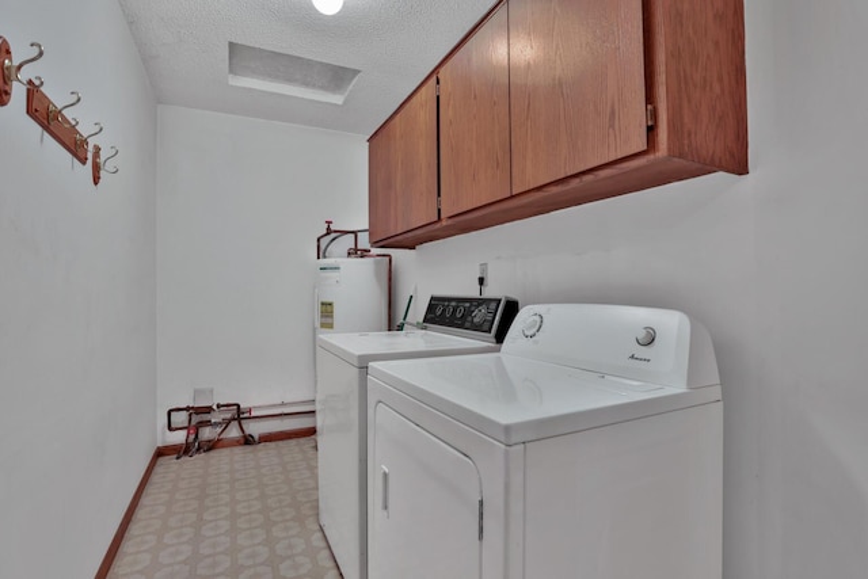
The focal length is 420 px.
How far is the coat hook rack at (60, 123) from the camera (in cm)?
125.3
